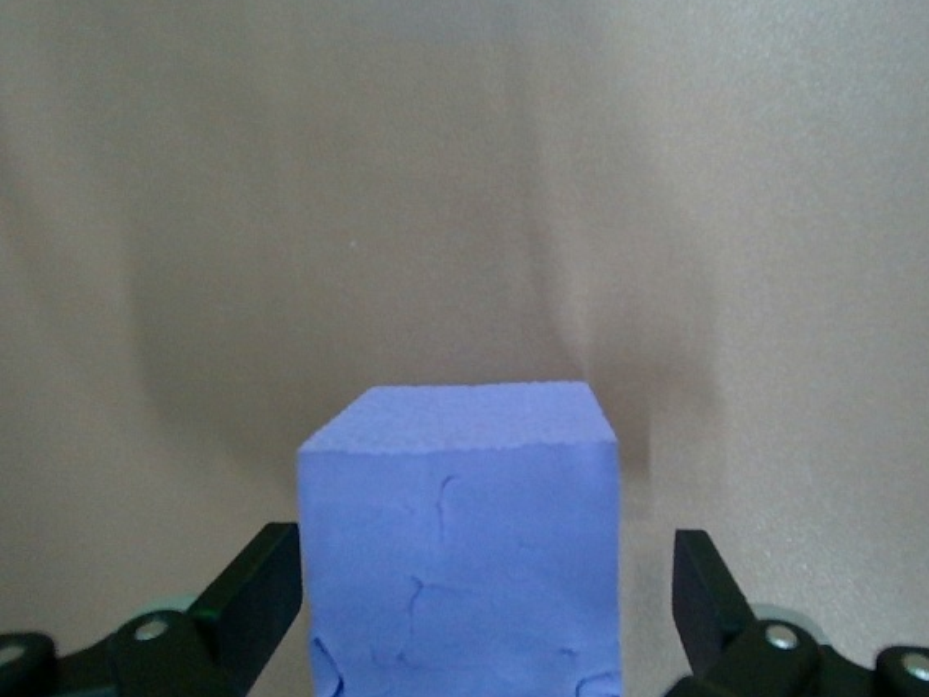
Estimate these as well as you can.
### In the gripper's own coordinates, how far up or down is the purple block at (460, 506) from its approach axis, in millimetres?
Up by 33 mm

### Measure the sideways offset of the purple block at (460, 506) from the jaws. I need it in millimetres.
Left by 2 mm

